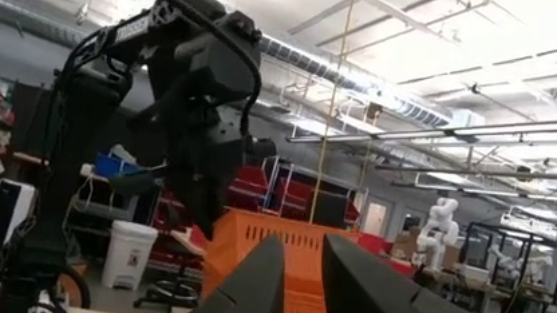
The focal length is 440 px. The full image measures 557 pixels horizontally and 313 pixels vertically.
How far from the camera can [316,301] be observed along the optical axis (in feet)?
1.448

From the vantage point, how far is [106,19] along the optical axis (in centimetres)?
417.1

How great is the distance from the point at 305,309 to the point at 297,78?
442.0 cm

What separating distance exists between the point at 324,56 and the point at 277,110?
3.066 feet

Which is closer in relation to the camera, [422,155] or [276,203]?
[276,203]

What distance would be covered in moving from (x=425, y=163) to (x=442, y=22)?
2143 millimetres

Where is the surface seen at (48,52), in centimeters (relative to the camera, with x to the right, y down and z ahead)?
(-253.8, -114.5, 469.0)

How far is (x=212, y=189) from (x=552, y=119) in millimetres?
5055

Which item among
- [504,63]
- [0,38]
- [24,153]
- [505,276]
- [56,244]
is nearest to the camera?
[56,244]

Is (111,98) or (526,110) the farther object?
(526,110)

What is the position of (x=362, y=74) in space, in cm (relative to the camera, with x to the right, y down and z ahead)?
(85.0, -83.9, 452.2)

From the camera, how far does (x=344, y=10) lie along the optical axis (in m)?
3.740

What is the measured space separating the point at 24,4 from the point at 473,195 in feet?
17.532

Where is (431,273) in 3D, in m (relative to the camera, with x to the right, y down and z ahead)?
(1.140, 0.876, 3.240)

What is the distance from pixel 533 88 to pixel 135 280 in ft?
13.250

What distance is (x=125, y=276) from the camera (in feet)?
11.228

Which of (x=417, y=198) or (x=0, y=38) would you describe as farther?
(x=417, y=198)

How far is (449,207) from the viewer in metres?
3.301

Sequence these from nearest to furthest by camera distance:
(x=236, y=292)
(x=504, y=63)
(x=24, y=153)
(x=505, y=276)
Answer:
1. (x=236, y=292)
2. (x=24, y=153)
3. (x=504, y=63)
4. (x=505, y=276)

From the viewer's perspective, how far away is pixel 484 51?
391.7 centimetres

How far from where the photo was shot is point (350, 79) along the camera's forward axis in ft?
14.709

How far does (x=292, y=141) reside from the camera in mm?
5098

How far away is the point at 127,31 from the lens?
1.785ft
